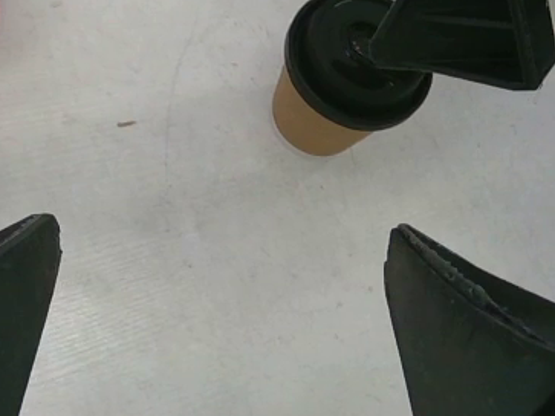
* **L/R of the coffee at pixel <343, 87> w.r.t. gripper:** right
* **axial distance tip to the coffee at pixel <343, 87>:** 16 cm
